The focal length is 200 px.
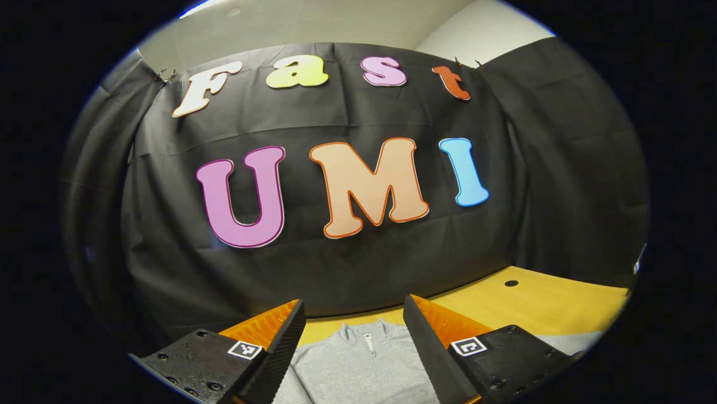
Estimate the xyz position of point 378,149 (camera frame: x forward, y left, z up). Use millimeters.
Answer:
(611, -65, 188)

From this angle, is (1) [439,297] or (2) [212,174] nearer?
(2) [212,174]

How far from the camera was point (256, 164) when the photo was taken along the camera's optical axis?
0.510 m

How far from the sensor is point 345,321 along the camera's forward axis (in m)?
0.534

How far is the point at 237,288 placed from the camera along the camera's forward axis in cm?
49.6

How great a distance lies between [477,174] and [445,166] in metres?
0.142

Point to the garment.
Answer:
(359,377)

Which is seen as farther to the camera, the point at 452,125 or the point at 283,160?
the point at 452,125

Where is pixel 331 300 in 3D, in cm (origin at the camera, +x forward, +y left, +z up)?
(55.7, 8.5, -35.2)

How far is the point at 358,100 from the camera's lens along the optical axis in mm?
624

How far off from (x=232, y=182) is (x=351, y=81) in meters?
0.576

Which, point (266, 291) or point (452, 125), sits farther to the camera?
point (452, 125)

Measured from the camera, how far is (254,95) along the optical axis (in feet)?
1.768

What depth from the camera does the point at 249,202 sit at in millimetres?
514

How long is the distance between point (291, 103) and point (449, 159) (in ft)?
1.900

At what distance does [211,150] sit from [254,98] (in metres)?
0.249

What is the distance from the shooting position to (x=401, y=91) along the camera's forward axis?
665 mm

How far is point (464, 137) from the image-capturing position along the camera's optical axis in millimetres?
659
